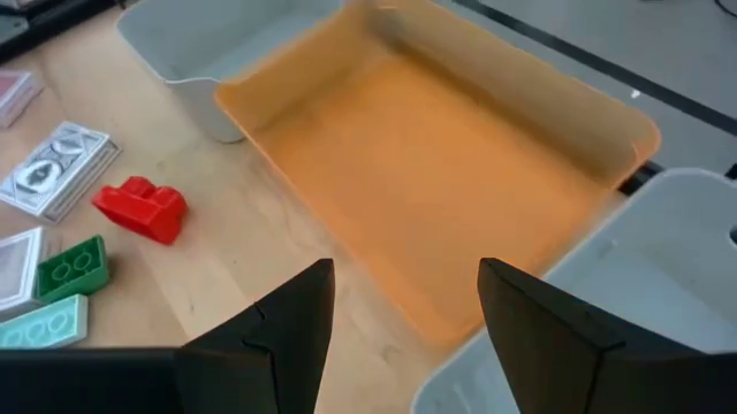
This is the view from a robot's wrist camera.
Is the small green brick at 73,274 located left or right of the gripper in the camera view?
Left.

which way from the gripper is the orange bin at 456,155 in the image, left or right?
Right.

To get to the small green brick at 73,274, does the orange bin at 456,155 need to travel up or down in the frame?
Down.

